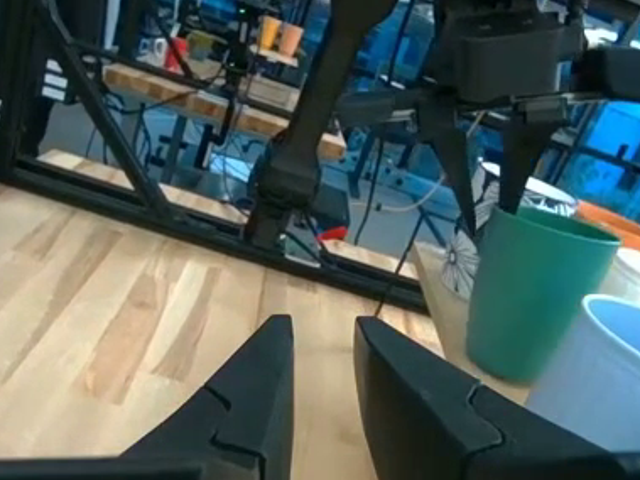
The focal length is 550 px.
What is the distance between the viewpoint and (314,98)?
641 millimetres

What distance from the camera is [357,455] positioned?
470 mm

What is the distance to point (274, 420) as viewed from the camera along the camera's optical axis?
0.066 meters

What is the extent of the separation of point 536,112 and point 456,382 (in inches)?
11.13

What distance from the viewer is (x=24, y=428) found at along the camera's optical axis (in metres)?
0.367

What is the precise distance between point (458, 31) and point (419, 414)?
0.288 meters

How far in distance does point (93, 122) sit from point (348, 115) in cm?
44.8

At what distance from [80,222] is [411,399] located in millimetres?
669

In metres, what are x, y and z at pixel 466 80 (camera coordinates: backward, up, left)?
(-0.314, 0.090, -0.082)

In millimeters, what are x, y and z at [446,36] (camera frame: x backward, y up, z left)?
(-326, 119, -73)

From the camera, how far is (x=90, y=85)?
2.132 feet

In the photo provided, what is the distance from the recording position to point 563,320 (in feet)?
1.121

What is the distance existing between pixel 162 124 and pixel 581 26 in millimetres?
3035

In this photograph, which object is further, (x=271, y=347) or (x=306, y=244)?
(x=306, y=244)

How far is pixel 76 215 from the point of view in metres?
0.683

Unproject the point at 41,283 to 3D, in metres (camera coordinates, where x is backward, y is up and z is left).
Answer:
(-0.525, -0.043, 0.276)

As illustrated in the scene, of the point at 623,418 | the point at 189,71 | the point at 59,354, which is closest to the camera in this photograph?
the point at 623,418

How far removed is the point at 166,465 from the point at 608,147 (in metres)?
5.451

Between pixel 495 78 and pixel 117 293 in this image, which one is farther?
pixel 117 293

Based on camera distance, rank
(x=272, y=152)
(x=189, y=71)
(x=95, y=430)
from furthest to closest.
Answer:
(x=189, y=71) > (x=272, y=152) > (x=95, y=430)

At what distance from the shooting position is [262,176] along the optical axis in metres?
0.698

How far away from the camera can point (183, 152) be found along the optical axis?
318.0 cm

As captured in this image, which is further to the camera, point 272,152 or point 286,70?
point 286,70
